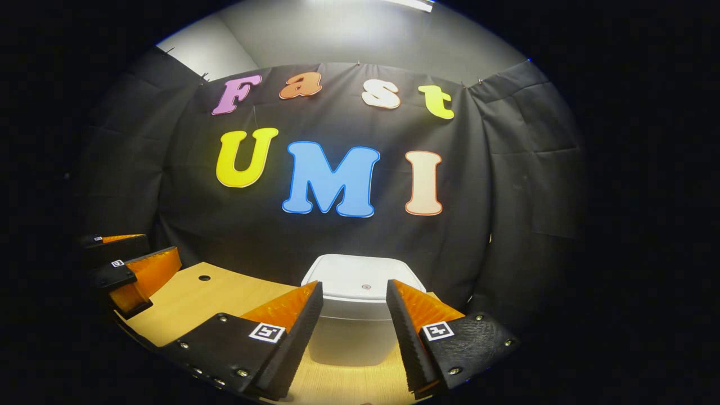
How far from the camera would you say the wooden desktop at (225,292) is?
Its depth is about 418 millimetres.

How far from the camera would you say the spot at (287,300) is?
Its depth is about 108 millimetres.

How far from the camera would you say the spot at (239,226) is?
Its depth is about 607 millimetres.

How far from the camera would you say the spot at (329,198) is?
Its depth is about 636 millimetres.

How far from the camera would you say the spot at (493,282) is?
Its depth is about 570 millimetres.

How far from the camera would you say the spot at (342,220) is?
Its depth is about 644 millimetres.

